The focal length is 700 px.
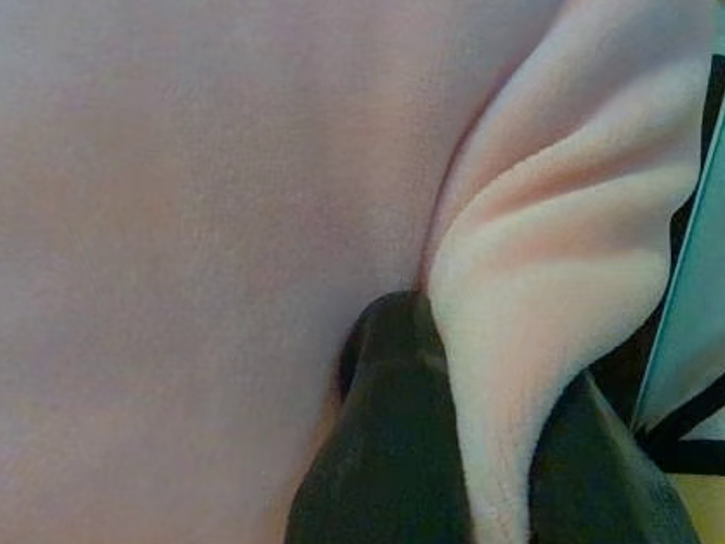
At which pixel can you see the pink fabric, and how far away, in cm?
(555, 241), 8.3 cm

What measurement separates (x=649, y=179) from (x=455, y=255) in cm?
2.9

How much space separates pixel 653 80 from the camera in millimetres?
91

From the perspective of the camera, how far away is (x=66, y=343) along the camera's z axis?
80 millimetres

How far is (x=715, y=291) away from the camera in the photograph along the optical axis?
0.148 meters

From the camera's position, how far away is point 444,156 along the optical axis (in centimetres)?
9.0

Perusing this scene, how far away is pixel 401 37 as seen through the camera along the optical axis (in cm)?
8.6

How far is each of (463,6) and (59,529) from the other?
7.7 centimetres

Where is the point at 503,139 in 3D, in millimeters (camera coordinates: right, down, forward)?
(18, -17, 89)

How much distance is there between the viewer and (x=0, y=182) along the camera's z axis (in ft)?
0.251

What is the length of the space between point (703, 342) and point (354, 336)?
8.7 cm

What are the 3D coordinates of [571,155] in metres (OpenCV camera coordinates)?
(0.026, -0.015, 0.088)

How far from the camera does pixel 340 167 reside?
88 millimetres

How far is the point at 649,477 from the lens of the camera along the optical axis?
61 millimetres

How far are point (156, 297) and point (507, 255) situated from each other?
41 mm
